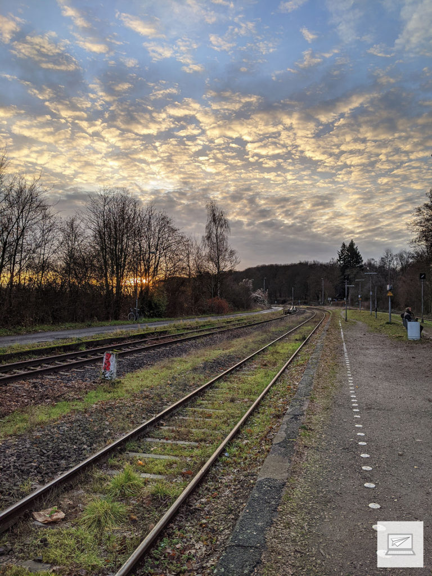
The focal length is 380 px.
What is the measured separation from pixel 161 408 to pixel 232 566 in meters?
4.87

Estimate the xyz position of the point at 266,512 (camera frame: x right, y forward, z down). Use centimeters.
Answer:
(53, 398, 238)

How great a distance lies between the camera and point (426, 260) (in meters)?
43.1

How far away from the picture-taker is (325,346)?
19.0 metres

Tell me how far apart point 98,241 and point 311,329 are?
19.3 metres

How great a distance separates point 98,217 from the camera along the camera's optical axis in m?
32.4

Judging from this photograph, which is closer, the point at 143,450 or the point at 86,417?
the point at 143,450

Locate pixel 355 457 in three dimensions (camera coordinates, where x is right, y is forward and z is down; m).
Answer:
(1.98, 5.34, 2.41)

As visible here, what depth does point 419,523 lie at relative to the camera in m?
3.66

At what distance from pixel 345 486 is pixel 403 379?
7.66 meters

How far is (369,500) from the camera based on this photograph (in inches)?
163

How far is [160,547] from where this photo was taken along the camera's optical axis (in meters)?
3.40

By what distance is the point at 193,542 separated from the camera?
11.6 ft

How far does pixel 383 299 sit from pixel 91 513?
84.1 m

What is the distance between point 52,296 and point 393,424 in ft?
76.7

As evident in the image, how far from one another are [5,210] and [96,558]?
23.2 meters

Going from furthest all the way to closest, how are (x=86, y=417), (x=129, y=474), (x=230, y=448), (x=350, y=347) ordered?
(x=350, y=347) → (x=86, y=417) → (x=230, y=448) → (x=129, y=474)

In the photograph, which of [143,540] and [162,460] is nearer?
[143,540]

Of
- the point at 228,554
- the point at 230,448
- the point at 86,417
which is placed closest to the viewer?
the point at 228,554

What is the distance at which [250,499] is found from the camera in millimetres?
4258

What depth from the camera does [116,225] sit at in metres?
33.2

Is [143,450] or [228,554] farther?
[143,450]

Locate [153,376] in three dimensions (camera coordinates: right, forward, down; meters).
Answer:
(-1.86, 11.10, 2.62)
